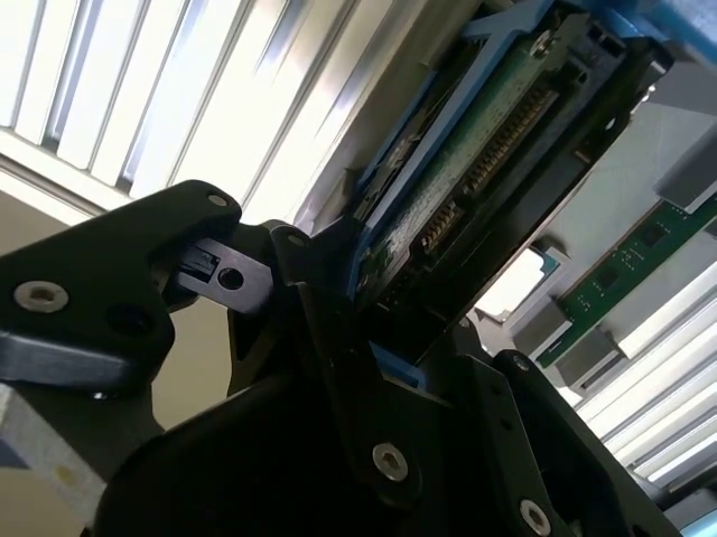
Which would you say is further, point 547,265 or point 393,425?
point 547,265

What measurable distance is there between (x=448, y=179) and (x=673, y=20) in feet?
0.181

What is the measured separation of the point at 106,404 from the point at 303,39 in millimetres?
189

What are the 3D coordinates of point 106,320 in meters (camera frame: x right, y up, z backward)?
(-0.039, -0.009, -0.069)

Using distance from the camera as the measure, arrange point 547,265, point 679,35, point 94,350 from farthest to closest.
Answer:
point 547,265 > point 679,35 > point 94,350

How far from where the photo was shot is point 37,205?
0.259 m

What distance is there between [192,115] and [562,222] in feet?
0.664

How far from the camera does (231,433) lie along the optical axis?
0.068 m

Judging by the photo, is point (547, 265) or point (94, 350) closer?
point (94, 350)

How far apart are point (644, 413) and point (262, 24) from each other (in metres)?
0.341

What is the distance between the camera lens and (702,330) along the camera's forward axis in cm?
27.0

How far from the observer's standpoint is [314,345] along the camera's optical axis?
0.081 m

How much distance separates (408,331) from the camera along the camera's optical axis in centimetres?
12.1

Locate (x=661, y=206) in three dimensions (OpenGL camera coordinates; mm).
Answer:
(157, 31, -225)

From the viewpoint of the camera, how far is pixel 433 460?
0.263 feet

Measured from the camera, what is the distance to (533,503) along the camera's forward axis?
7.2 cm

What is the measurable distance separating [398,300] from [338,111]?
13.5 centimetres

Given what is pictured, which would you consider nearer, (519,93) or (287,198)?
(519,93)

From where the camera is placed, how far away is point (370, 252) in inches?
5.44

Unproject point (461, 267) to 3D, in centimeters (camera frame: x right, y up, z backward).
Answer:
(2.7, -0.1, -11.3)

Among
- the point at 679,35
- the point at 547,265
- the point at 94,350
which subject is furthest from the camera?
the point at 547,265

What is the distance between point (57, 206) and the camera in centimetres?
25.7

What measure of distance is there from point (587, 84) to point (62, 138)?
0.254 meters
